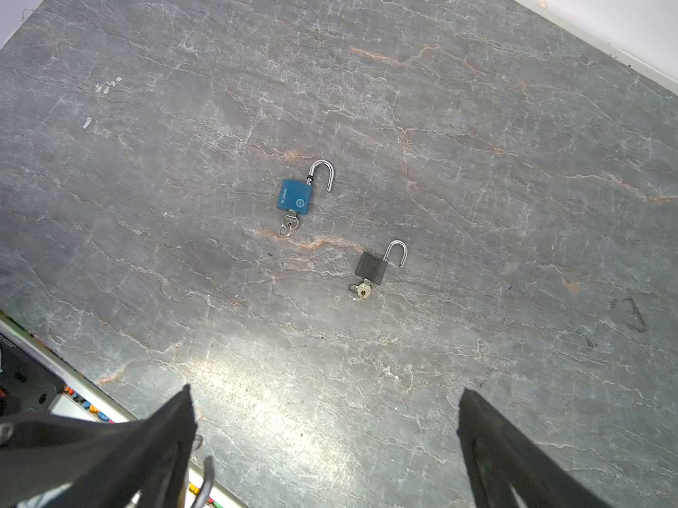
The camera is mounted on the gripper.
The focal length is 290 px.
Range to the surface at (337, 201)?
around 361 millimeters
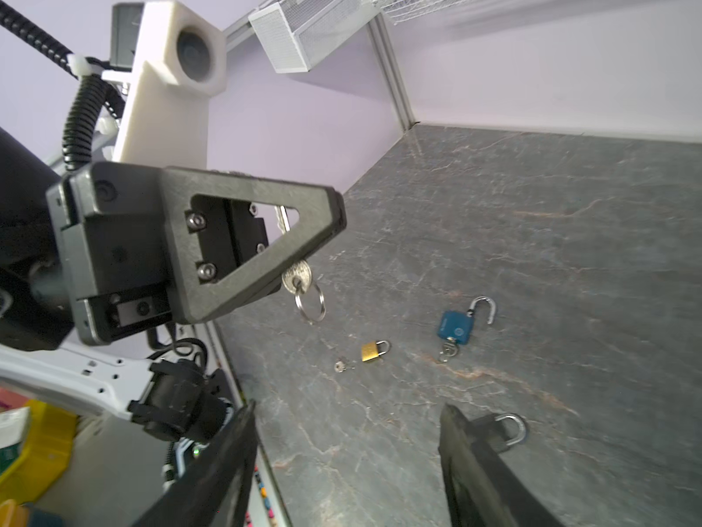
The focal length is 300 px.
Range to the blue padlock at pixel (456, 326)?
around 394 millimeters
